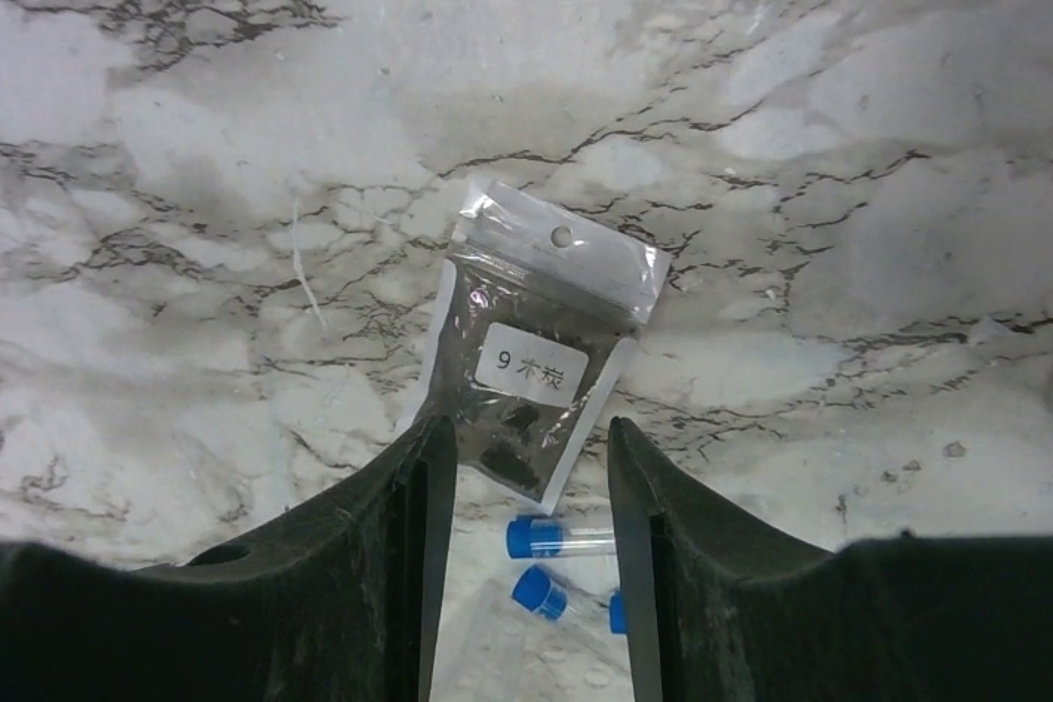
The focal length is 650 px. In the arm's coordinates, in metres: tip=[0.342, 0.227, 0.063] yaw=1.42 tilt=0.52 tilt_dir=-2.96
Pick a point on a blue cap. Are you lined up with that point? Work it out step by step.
Blue cap: pixel (537, 594)
Spot straight below the gripper: (561, 362)
Error right in the picture ≈ -0.009 m
Error up in the picture ≈ -0.089 m
Picture right, in the arm's axes = (cos(yaw), sin(yaw)) = (cos(1.42), sin(1.42)) = (0.150, 0.989)
Picture up, in the arm's axes = (-sin(yaw), cos(yaw)) = (-0.989, 0.150)
Move = error right × picture right + error up × picture up = -0.009 × (0.150, 0.989) + (-0.089) × (-0.989, 0.150) = (0.087, -0.022) m
Target = tip + move = (0.342, 0.227) + (0.087, -0.022) = (0.429, 0.205) m
Distance to move = √(0.087² + (-0.022)²) = 0.090 m
Lined up (within 0.02 m)? 0.090 ≥ 0.02, so no
